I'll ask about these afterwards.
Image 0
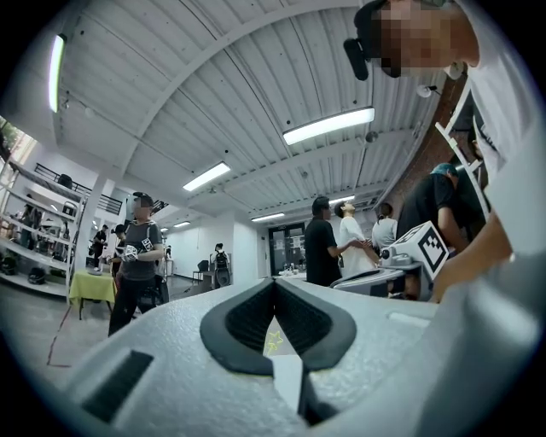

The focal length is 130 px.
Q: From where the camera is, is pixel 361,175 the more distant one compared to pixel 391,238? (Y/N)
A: Y
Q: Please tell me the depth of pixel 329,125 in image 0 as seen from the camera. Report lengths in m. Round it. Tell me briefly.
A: It's roughly 1.4 meters from the lens.
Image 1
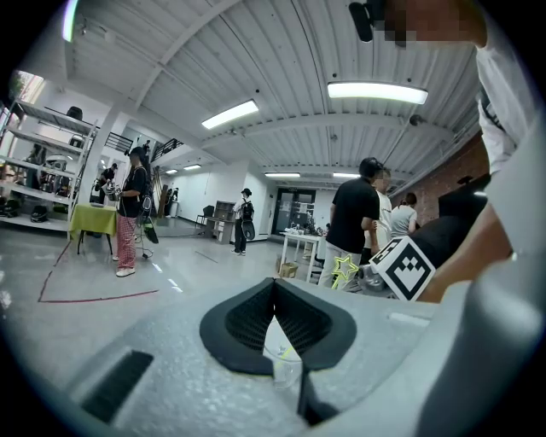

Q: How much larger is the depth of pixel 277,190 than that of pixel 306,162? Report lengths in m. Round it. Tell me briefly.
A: Something like 1.1 meters.
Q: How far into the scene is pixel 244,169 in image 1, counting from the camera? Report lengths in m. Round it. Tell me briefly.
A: Somewhere near 4.0 meters.
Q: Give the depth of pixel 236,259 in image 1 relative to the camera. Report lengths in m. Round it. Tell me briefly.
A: 2.8 meters.
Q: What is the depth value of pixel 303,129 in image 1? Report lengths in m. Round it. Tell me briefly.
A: Roughly 2.5 meters from the viewpoint.
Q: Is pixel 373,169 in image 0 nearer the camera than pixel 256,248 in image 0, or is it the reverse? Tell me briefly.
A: Pixel 373,169 in image 0, by the look of it.
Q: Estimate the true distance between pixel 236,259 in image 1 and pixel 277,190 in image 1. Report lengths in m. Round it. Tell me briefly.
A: Straight line: 3.2 meters.
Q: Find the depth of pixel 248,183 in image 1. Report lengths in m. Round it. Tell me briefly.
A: It's about 4.1 meters away.
